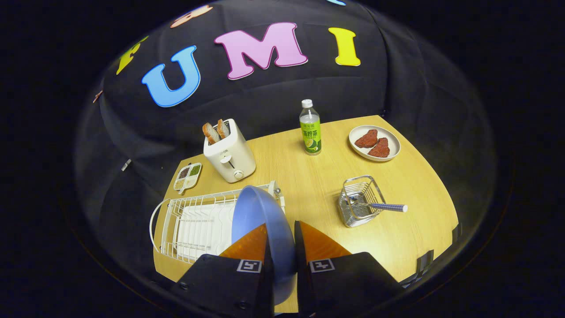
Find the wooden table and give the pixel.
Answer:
(406, 238)

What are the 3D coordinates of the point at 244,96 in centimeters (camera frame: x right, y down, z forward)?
(-18.1, -34.0, 54.2)

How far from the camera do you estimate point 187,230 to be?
0.366 metres

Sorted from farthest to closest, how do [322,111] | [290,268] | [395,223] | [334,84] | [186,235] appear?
[322,111], [334,84], [186,235], [395,223], [290,268]

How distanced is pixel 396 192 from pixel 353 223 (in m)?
0.185

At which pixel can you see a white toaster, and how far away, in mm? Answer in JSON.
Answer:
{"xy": [230, 154], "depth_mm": 403}

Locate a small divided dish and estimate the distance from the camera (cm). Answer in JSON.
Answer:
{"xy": [187, 176], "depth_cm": 54.9}

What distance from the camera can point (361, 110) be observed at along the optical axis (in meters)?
0.719

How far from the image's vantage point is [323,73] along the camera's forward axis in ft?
1.701

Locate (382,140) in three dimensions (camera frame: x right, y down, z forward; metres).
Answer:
(0.364, -0.108, 0.453)

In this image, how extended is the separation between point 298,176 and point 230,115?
17.53 inches

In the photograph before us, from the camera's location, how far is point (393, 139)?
44.7 cm

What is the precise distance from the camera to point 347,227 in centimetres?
31.0

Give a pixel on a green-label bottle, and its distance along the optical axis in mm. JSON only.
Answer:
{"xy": [310, 129], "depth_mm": 421}

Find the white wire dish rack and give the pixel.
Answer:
(190, 225)

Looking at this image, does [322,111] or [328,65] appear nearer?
[328,65]

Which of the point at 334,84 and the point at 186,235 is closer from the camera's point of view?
the point at 186,235

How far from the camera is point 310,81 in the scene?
54.1cm

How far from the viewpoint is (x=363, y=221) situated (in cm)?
28.1

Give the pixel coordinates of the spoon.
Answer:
(384,207)

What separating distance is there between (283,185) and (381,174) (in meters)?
0.319

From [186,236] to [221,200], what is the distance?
0.218 m

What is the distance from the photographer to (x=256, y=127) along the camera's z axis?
2.231 ft
